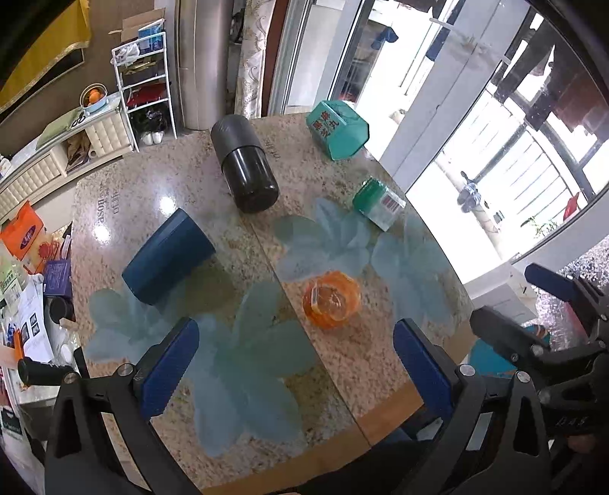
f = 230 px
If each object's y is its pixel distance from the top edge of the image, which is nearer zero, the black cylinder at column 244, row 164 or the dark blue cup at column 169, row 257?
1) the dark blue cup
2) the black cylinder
2

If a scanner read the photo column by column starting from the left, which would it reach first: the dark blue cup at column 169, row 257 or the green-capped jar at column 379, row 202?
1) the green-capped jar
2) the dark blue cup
2

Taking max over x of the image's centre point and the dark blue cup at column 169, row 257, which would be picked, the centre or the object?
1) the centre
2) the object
1

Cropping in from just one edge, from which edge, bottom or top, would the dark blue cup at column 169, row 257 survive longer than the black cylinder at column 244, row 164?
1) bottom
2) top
2

